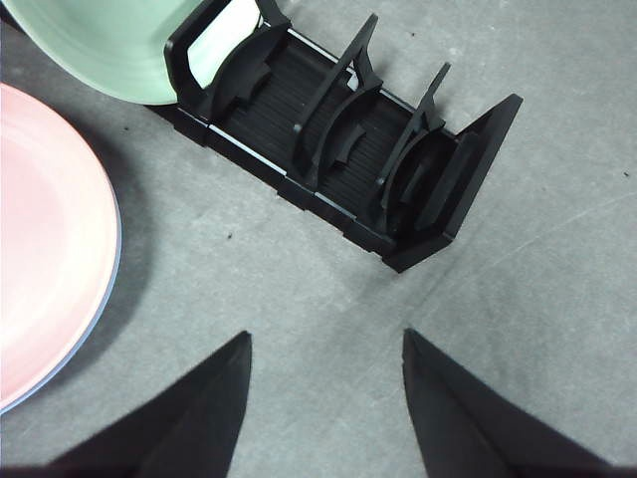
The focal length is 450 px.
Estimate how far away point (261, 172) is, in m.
0.311
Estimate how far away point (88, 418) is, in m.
0.252
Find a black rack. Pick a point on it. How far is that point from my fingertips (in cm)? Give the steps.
Where the fingertips would meet: pixel (330, 345), depth ≈ 12.3 cm
Black rack: pixel (306, 119), depth ≈ 25.4 cm
Ahead = object depth - fingertip depth = 25.4 - 12.3 = 13.1 cm
Right of the fingertips ≈ -1.3 cm
Down from the fingertips ≈ -9.7 cm
Total distance = √(ahead² + right² + down²) = √(13.1² + (-1.3)² + (-9.7)²) = 16.4 cm
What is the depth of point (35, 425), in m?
0.246
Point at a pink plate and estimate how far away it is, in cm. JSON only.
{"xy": [61, 214], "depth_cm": 27.7}
